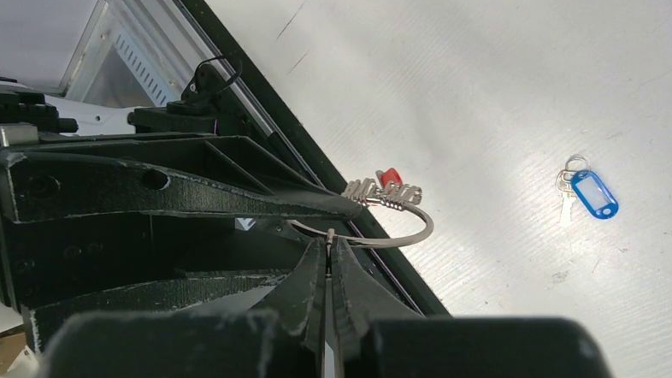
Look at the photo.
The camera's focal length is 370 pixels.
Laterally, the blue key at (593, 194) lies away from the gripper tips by 23.8 cm right.
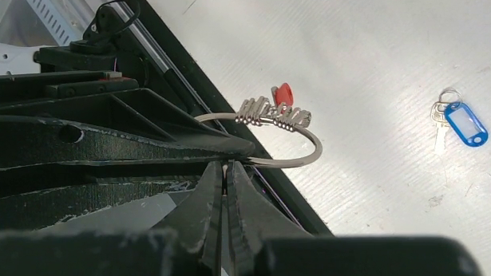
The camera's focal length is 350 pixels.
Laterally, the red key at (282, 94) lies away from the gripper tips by 6.4 cm right.
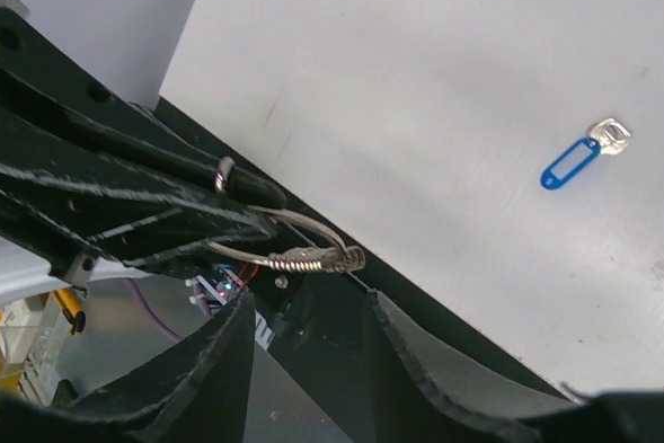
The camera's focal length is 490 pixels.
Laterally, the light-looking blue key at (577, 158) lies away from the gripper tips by 20.2 cm right.
